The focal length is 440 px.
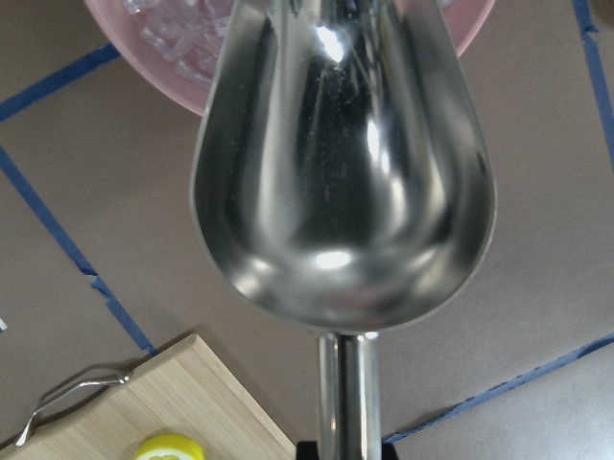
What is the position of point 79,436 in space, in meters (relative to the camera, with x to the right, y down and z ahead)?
(-0.188, 0.171, 0.363)

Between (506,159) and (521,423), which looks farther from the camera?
(521,423)

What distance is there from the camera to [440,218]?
129 millimetres

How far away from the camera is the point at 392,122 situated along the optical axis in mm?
129

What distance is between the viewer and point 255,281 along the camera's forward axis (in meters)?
0.125

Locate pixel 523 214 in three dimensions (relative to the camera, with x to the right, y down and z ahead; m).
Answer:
(0.170, -0.011, 0.351)

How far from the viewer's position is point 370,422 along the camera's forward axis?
111 millimetres

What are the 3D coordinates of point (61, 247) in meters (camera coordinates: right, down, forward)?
(-0.181, 0.014, 0.327)

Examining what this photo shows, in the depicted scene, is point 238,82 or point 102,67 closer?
point 238,82

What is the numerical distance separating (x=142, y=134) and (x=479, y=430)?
0.397 metres

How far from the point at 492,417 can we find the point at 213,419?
10.21 inches

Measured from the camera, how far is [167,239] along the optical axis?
0.331 metres

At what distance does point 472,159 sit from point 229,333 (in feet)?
0.903

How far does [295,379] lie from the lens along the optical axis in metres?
0.384

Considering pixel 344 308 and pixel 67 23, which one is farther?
pixel 67 23

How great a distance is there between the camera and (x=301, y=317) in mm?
120

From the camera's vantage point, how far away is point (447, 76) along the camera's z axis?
0.153 metres

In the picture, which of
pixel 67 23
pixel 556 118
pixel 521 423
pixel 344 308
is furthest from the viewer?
pixel 521 423

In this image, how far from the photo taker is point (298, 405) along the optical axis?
1.293 ft

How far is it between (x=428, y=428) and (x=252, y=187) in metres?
0.376

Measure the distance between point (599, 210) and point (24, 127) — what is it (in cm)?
43.1

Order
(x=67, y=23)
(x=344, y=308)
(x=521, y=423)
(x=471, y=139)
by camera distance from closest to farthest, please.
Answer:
(x=344, y=308) < (x=471, y=139) < (x=67, y=23) < (x=521, y=423)

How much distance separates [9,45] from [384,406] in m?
0.399
